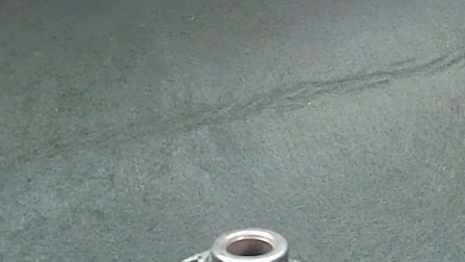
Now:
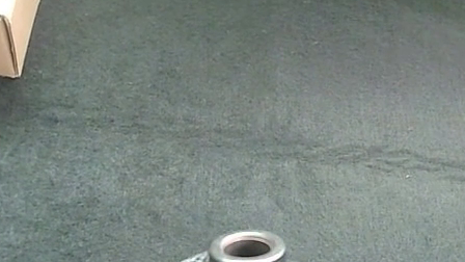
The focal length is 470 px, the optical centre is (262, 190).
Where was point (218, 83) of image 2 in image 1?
[117, 86]
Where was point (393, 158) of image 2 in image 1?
[293, 93]
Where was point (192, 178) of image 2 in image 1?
[120, 172]
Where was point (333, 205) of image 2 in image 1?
[250, 150]
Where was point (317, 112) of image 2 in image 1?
[213, 78]
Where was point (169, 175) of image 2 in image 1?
[99, 176]
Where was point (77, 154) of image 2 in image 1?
[15, 188]
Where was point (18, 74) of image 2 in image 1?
out of view
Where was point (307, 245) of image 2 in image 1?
[239, 193]
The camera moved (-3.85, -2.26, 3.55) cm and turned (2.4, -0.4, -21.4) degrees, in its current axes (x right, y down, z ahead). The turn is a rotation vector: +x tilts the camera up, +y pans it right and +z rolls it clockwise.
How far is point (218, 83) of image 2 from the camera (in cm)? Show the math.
In image 1: (117, 86)
Lens distortion: small
Without the rotation = (117, 86) rotated by (-2.4, 0.4, 21.4) degrees = (166, 62)
Parallax in x = 166 - 218 = -52 px
Pixels from centre = 166 - 262 = -96 px
Depth = (focal length * move right - pixels from centre * move ahead) / parallax = (470 * (-3.85) - (-96) * 3.55) / (-52) = (-1809.5 - (-340.8)) / (-52) = -1468.7 / (-52) = 28.2 cm
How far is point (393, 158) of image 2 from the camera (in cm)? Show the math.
In image 1: (293, 93)
Lens distortion: small
Without the rotation = (293, 93) rotated by (-2.4, 0.4, 21.4) degrees = (325, 131)
Parallax in x = 325 - 393 = -68 px
Pixels from centre = 325 - 262 = 63 px
Depth = (focal length * move right - pixels from centre * move ahead) / parallax = (470 * (-3.85) - 63 * 3.55) / (-68) = (-1809.5 - 223.65) / (-68) = -2033.15 / (-68) = 29.9 cm
